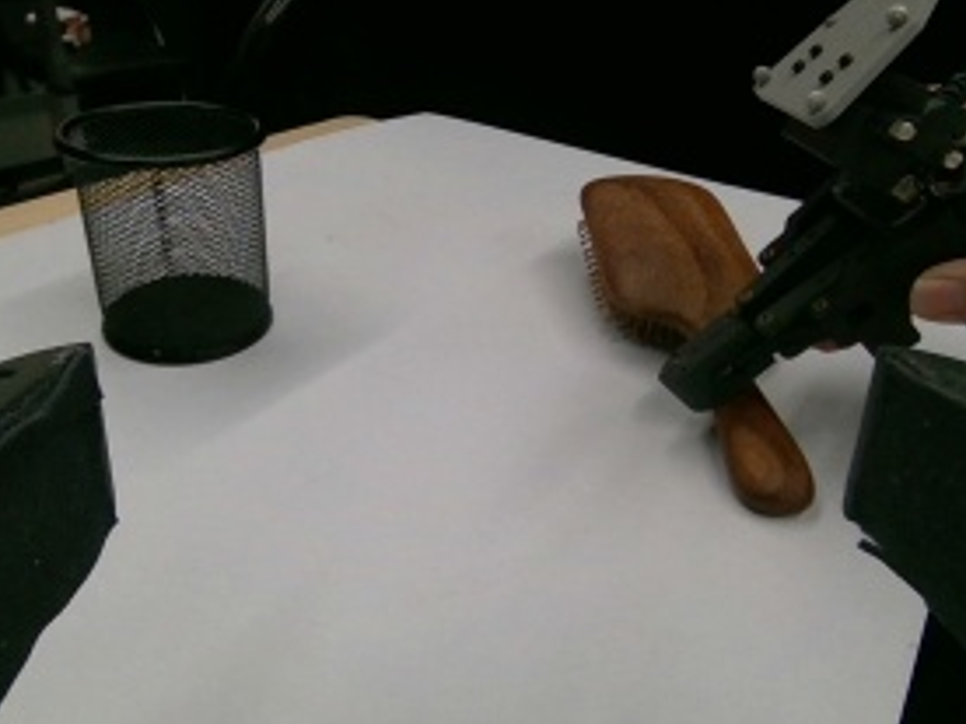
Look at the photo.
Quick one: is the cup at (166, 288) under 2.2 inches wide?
Nope
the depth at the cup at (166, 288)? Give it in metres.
About 0.333 metres from the camera.
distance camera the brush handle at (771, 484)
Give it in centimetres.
Its depth is about 28.6 centimetres.
